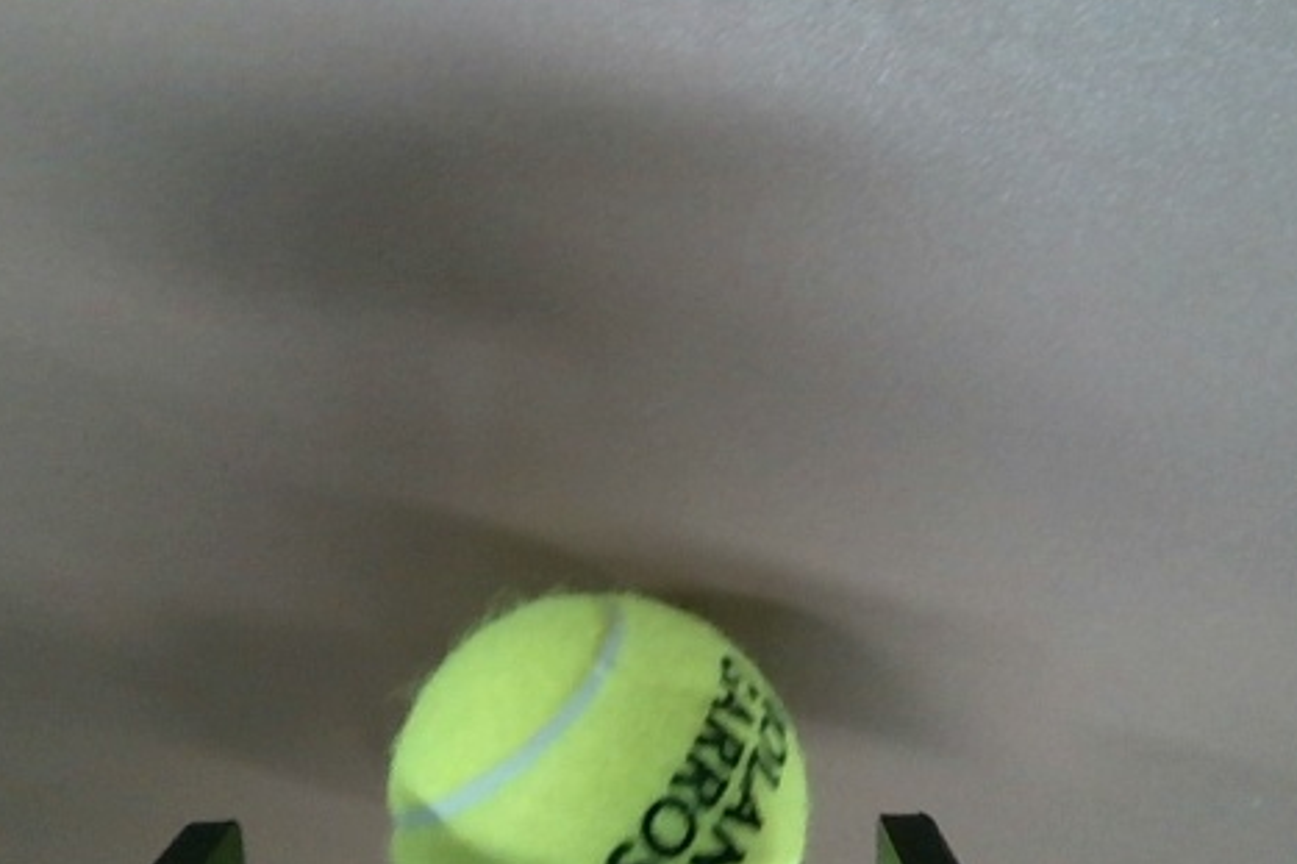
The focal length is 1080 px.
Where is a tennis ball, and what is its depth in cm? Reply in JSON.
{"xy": [601, 773], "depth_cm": 14.6}
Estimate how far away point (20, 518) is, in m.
0.200
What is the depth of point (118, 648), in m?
0.207
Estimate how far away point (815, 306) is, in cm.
17.6
